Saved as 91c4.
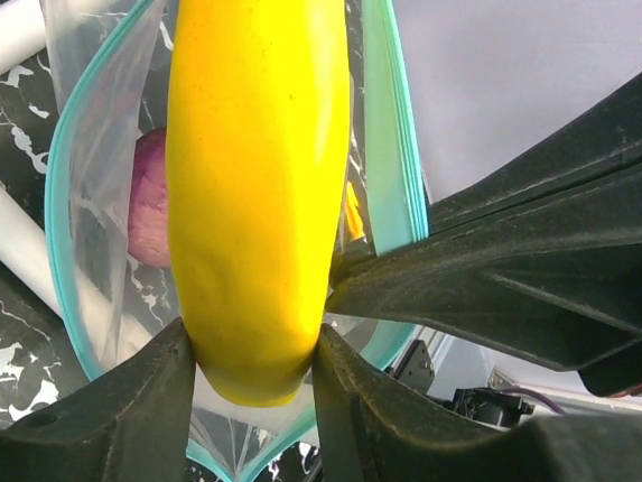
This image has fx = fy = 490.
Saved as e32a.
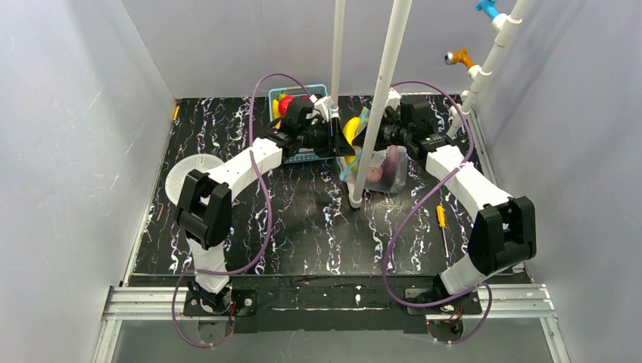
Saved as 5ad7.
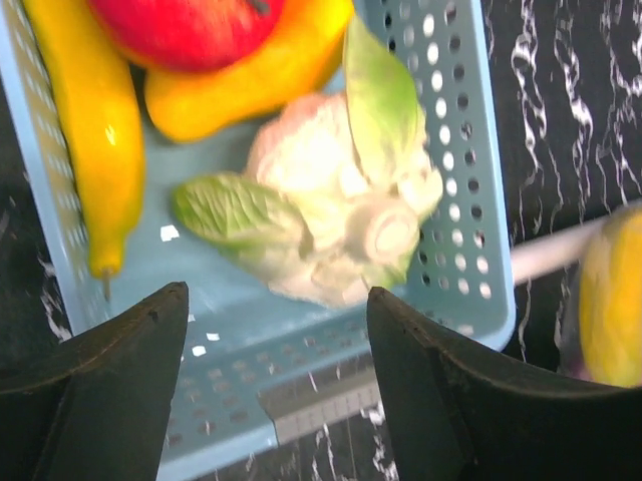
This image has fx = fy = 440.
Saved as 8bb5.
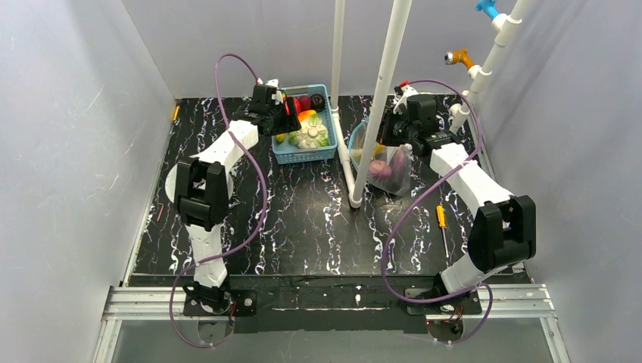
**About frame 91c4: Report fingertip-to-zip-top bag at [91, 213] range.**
6.2 centimetres

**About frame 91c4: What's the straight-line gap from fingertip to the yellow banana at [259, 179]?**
7.2 centimetres

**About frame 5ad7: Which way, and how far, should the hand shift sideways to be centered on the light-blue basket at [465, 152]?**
right: 10.3 centimetres

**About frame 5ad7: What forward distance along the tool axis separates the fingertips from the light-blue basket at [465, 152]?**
10.9 centimetres

